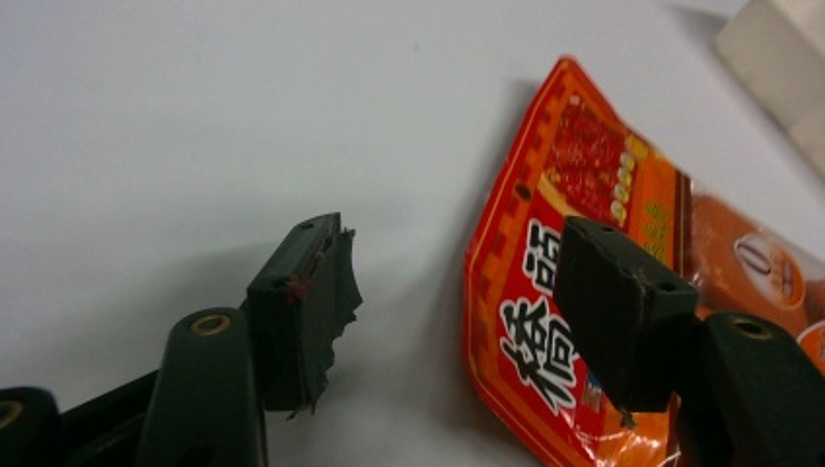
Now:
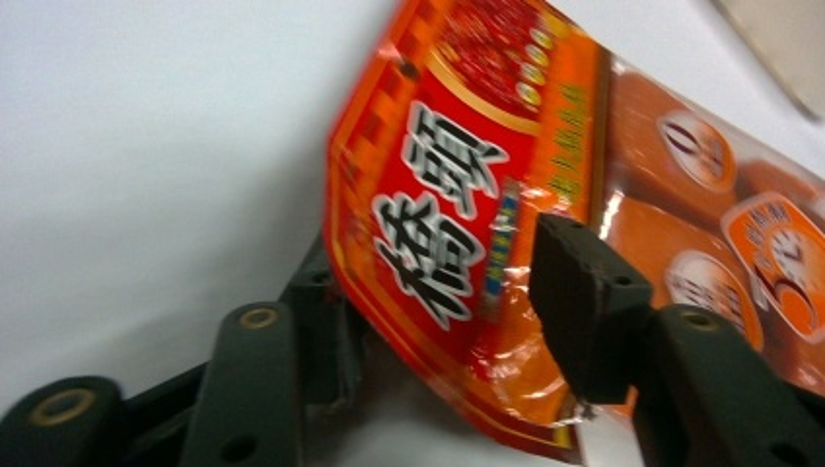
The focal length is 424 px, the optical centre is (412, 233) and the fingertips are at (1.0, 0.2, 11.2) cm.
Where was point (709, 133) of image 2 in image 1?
[779, 255]
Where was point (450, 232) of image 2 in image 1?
[558, 329]
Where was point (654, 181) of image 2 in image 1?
[729, 296]
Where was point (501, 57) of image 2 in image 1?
[594, 178]
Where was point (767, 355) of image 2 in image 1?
out of view
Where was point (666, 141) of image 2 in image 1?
[740, 260]
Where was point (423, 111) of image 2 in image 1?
[535, 227]
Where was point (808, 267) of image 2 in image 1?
out of view
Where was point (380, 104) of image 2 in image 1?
[503, 223]
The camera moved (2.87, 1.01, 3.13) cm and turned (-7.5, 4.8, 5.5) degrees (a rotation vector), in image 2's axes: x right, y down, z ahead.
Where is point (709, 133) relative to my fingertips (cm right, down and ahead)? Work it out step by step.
In image 1: (779, 255)
Lens distortion: small
With the camera's turn undone = (779, 255) rotated by (7.5, -4.8, -5.5) degrees = (721, 168)
Shift in y = 168 - 133 = 35 px
Pixels from centre = 168 - 233 = -65 px
Depth = (focal length · move down - pixels from centre · move ahead) / shift = (424 · 1.01 - (-65) · 3.13) / 35 = (428.24 - (-203.45)) / 35 = 631.69 / 35 = 18.0 cm
Right of the camera = (x - centre x) · depth / focal length = (709 - 412) · 18.0 / 424 = 12.6 cm
Down from the camera = (y - centre y) · depth / focal length = (133 - 233) · 18.0 / 424 = -4.2 cm
From the fingertips = (right, down, depth) - fingertips = (12.6, -4.2, 18.0) - (1.0, 0.2, 11.2) = (11.6, -4.4, 6.8) cm
Between the fingers? no
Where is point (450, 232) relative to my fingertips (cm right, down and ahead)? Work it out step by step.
In image 1: (558, 329)
Lens distortion: small
With the camera's turn undone = (558, 329) rotated by (7.5, -4.8, -5.5) degrees = (523, 258)
Shift in x = 523 - 450 = 73 px
Pixels from centre = 523 - 412 = 111 px
Depth = (focal length · move right - pixels from centre · move ahead) / shift = (424 · 2.87 - 111 · 3.13) / 73 = (1216.88 - 347.43) / 73 = 869.45 / 73 = 11.9 cm
Right of the camera = (x - centre x) · depth / focal length = (450 - 412) · 11.9 / 424 = 1.1 cm
Down from the camera = (y - centre y) · depth / focal length = (232 - 233) · 11.9 / 424 = 0.0 cm
From the fingertips = (right, down, depth) - fingertips = (1.1, 0.0, 11.9) - (1.0, 0.2, 11.2) = (0.1, -0.2, 0.7) cm
Between the fingers? maybe
